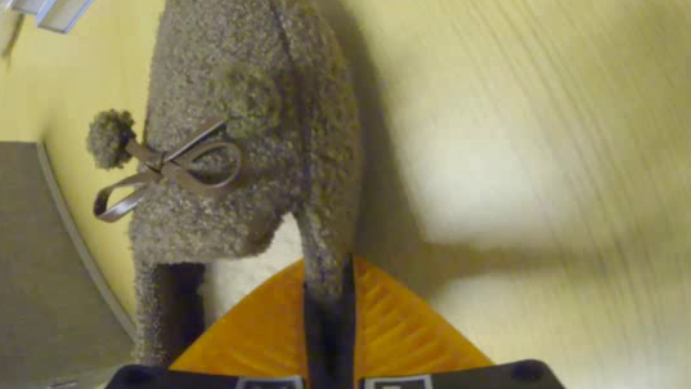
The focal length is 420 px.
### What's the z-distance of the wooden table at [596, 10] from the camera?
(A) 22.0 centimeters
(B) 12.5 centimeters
B

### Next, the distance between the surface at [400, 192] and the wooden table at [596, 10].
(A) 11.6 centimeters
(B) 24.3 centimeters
A

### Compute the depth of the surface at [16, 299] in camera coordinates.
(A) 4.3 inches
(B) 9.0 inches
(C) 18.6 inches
B

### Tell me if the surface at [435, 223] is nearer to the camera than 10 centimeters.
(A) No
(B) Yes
A

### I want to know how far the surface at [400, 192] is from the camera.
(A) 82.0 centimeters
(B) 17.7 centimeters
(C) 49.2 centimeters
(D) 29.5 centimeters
B

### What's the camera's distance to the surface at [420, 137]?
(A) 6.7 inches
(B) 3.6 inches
A

